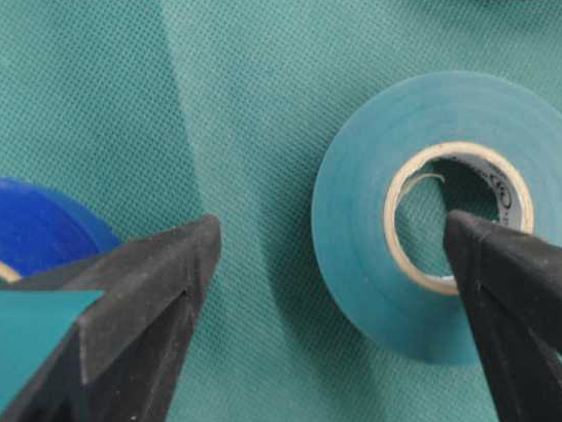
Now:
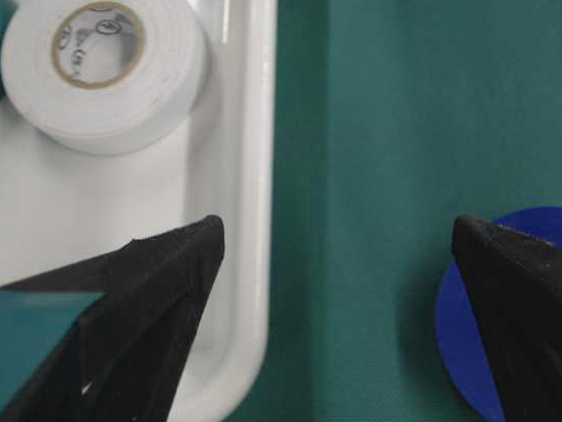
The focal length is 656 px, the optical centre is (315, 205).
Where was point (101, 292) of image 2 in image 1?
on the gripper
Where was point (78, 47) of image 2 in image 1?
out of view
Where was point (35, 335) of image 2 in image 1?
on the gripper
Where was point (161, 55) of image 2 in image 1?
out of view
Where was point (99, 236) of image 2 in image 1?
out of view
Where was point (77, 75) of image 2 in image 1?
out of view
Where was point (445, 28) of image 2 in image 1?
out of view
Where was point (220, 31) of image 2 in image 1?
out of view
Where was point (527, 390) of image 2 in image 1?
on the gripper
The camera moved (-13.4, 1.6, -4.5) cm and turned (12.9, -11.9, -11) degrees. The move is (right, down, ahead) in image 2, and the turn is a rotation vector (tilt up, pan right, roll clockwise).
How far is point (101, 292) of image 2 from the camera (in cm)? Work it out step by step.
Match in image 1: it moves with the camera, so can't triangulate
Estimated depth: about 10.6 cm
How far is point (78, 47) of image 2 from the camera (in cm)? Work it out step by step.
Match in image 1: out of view, so can't triangulate
Estimated depth: about 26.3 cm
